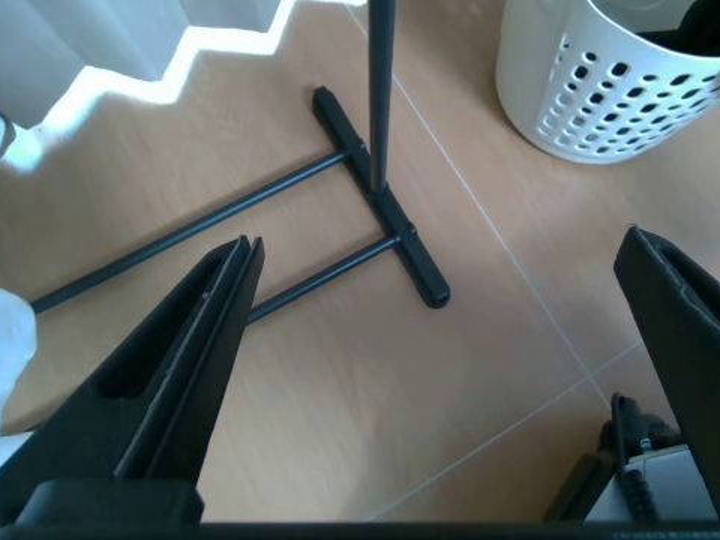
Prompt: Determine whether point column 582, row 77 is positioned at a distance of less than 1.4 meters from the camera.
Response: Yes

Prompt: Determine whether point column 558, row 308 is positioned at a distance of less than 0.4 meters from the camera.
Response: No

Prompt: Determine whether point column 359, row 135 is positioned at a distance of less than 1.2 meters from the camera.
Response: Yes

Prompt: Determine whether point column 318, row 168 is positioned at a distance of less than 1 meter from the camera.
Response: Yes

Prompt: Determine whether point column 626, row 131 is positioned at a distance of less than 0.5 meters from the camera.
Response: No

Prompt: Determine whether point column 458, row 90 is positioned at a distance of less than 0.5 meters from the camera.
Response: No

